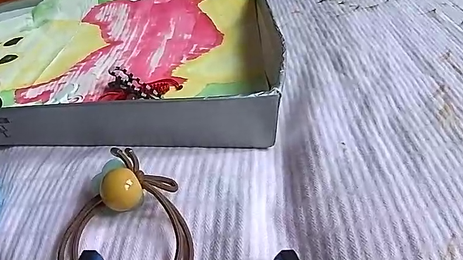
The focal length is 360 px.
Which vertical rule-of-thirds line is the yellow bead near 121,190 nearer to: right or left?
left

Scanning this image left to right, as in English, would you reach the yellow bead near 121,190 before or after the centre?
before

